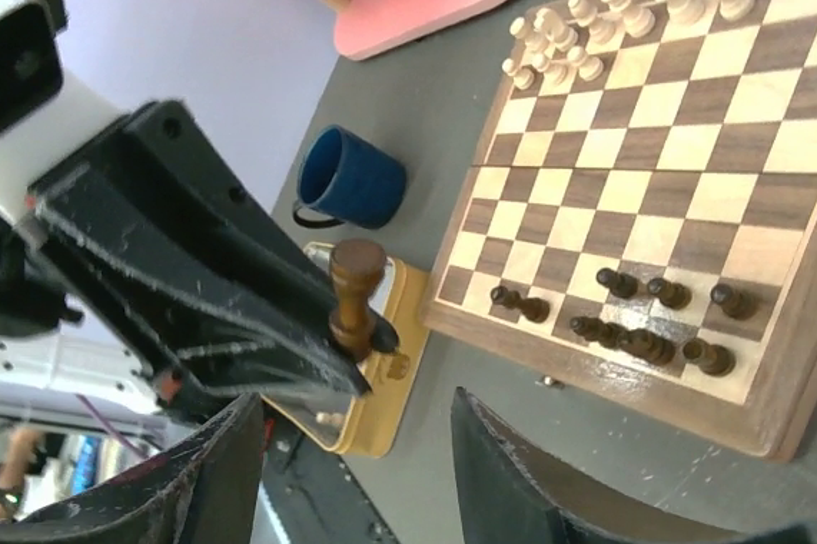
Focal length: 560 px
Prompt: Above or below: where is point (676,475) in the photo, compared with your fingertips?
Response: below

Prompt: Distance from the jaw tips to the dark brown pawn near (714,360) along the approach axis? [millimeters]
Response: 88 millimeters

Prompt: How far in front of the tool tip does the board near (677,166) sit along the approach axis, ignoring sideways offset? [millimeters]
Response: 210 millimeters

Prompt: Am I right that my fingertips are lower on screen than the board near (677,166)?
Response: yes

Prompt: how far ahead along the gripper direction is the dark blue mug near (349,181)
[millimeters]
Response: 389 millimeters

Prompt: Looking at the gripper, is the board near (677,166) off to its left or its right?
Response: right

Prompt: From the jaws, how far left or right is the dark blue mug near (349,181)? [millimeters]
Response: left: 18 millimeters

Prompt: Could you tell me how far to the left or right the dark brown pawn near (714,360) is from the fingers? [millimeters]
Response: right: 177 millimeters

